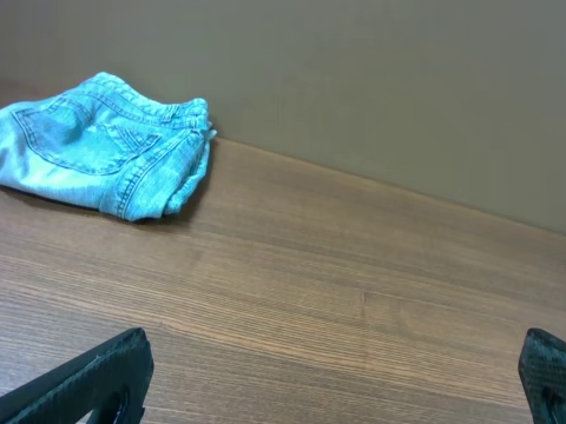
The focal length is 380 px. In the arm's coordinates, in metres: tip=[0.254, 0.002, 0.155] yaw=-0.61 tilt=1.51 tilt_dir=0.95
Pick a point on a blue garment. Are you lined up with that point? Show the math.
Blue garment: pixel (100, 148)
Going straight down, the gripper lands: below the image
Error right in the image ≈ -0.233 m
Error up in the image ≈ 0.331 m
Image right, in the arm's axes = (cos(yaw), sin(yaw)) = (cos(-0.61), sin(-0.61)) = (0.820, -0.573)
Image up, in the arm's axes = (-sin(yaw), cos(yaw)) = (0.573, 0.820)
Move = error right * image right + error up * image up = -0.233 * (0.820, -0.573) + 0.331 * (0.573, 0.820) = (-0.001, 0.405) m
Target = tip + move = (0.254, 0.002) + (-0.001, 0.405) = (0.253, 0.407) m
Length of the move = sqrt((-0.001)^2 + 0.405^2) = 0.405 m
Lined up (within 0.02 m)? 0.405 >= 0.02, so no
